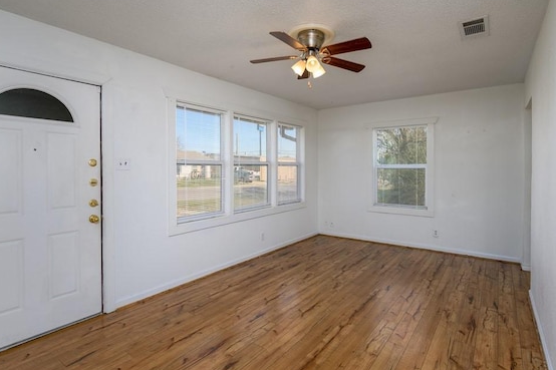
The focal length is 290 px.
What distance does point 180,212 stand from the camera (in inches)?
146

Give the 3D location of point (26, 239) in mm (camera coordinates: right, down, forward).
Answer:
(-2068, 452, 2513)

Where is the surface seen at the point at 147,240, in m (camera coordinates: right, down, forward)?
(-1.44, 0.61, 3.30)

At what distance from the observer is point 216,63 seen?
3.48 meters

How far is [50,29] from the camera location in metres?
2.65

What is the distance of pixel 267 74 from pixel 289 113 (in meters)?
1.56

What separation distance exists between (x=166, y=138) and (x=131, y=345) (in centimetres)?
213

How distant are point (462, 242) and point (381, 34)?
3615mm

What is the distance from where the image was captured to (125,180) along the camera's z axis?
3122 mm

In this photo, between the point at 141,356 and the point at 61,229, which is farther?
the point at 61,229

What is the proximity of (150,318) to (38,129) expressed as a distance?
192 cm

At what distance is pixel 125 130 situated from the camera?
3.12 meters

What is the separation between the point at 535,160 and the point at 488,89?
221 centimetres

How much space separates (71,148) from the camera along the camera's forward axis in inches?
109

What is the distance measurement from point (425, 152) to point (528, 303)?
2.74m

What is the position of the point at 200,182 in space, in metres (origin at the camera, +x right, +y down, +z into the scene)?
(-1.02, -0.02, 3.95)

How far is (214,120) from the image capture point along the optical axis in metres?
4.14

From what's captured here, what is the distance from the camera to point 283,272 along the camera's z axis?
397 centimetres

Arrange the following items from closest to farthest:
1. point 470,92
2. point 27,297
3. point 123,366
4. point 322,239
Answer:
point 123,366, point 27,297, point 470,92, point 322,239

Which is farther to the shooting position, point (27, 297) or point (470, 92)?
point (470, 92)

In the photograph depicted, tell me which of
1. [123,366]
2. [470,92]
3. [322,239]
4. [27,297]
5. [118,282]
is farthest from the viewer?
[322,239]

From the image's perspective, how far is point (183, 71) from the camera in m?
3.64

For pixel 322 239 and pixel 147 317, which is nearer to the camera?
pixel 147 317
